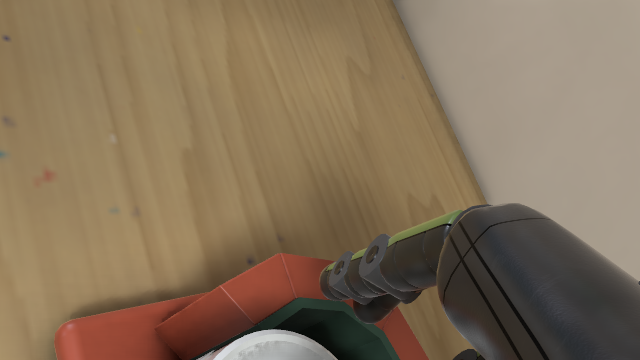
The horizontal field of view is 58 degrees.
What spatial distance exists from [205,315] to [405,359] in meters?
0.105

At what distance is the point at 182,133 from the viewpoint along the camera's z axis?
0.383 metres

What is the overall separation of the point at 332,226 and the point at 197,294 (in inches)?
5.78

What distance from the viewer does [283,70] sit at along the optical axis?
0.485m

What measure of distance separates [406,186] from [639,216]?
20.5 centimetres

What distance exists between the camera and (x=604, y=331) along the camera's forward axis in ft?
0.281

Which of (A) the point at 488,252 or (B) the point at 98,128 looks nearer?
(A) the point at 488,252

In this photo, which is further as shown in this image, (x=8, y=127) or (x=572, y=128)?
(x=572, y=128)

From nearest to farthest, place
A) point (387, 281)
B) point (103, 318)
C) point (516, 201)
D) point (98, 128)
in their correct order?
point (387, 281) < point (103, 318) < point (98, 128) < point (516, 201)

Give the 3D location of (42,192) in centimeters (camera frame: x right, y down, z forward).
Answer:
(-14.7, 0.7, 30.4)

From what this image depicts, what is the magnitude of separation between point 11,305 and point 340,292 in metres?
0.166

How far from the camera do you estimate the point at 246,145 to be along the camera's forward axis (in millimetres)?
416

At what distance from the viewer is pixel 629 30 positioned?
50.5 centimetres

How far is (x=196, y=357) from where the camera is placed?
27.6cm

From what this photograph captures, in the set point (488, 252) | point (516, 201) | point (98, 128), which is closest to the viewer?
point (488, 252)

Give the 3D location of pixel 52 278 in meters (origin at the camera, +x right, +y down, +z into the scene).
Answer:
(-0.134, 0.049, 0.287)

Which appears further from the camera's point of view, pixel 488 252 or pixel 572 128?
pixel 572 128

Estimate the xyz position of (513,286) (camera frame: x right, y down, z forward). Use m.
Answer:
(0.036, 0.020, 0.105)

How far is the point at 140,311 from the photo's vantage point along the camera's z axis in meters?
0.283

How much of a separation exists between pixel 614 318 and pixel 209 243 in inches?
11.51

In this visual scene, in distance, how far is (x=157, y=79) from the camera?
15.40 inches

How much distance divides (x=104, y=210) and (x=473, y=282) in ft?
0.839

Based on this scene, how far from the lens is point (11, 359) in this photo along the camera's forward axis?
260 mm
